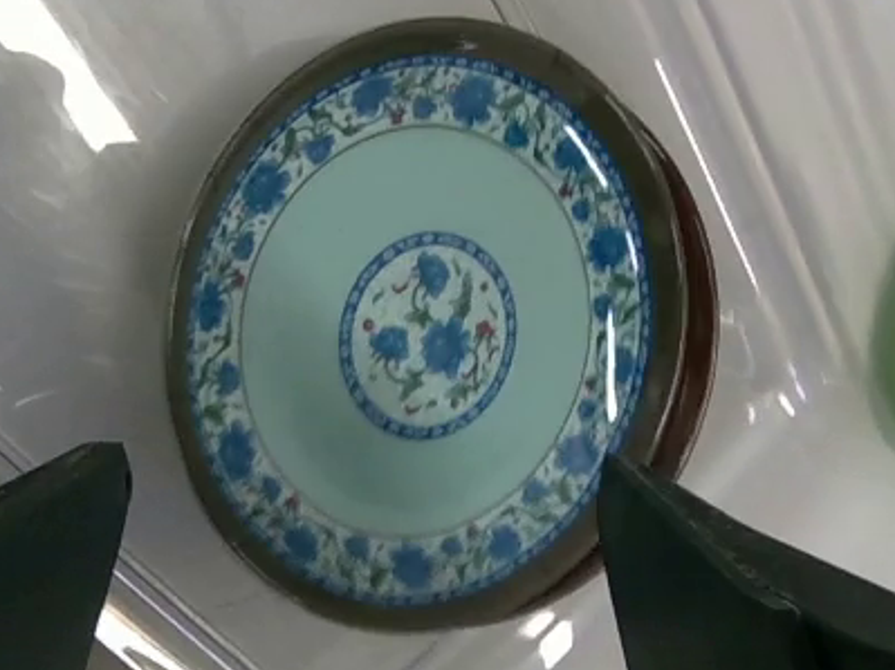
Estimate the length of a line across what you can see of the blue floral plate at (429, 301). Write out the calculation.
Actual size ~ 15.8 cm
Edge pixels: (379, 627), (476, 21)
Size in pixels = sqrt((476 - 379)**2 + (627 - 21)**2) = 614 px
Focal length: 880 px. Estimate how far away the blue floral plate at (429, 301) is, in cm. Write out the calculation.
Distance from the camera = focal length * actual size / size in pixels = 880 * 15.8 / 614 = 22.6 cm
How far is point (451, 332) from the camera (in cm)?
23.3
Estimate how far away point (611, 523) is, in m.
0.14
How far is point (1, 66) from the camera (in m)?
0.19
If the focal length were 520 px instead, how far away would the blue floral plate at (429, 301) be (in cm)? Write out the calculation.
Distance from the camera = focal length * actual size / size in pixels = 520 * 15.8 / 614 = 13.4 cm
